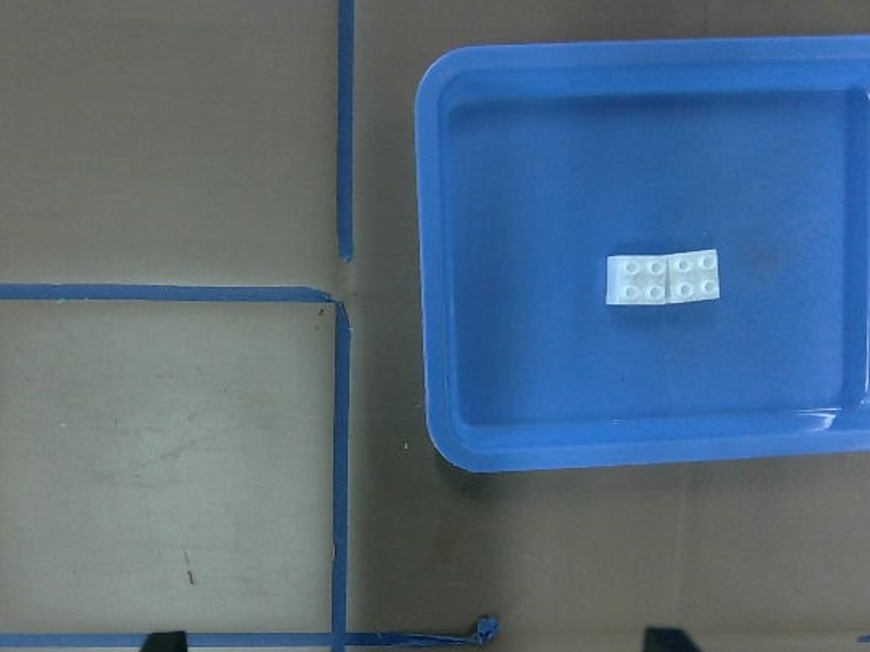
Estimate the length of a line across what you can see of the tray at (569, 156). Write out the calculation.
True size ~ 26.6 cm
Edges: (641, 41), (655, 462)
Apparent size = sqrt((655 - 641)**2 + (462 - 41)**2) = 421 px
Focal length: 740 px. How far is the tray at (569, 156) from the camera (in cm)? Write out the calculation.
Depth = focal length * true size / apparent size = 740 * 26.6 / 421 = 46.8 cm
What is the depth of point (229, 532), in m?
0.513
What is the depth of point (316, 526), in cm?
51.5
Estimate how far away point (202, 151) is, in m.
0.488
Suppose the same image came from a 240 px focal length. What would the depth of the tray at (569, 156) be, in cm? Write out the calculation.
Depth = focal length * true size / apparent size = 240 * 26.6 / 421 = 15.2 cm
